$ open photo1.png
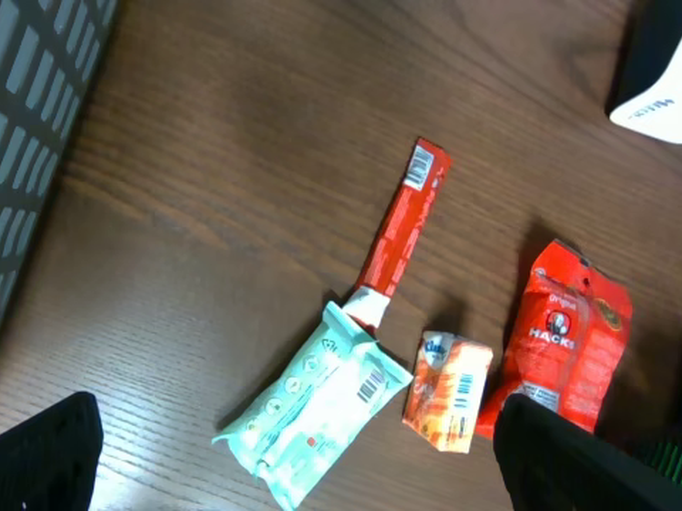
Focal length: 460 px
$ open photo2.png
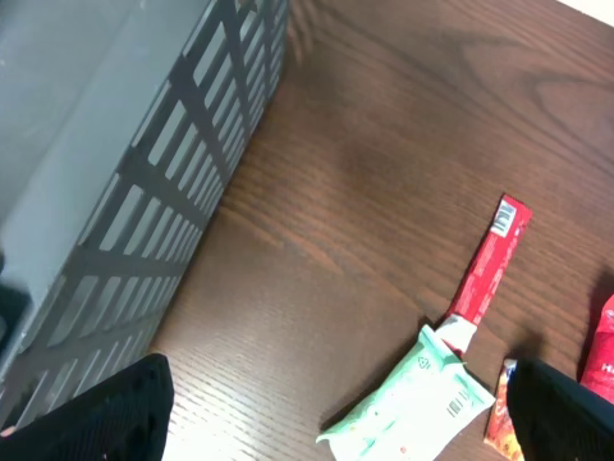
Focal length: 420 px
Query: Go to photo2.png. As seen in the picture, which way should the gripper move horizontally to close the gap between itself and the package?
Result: right
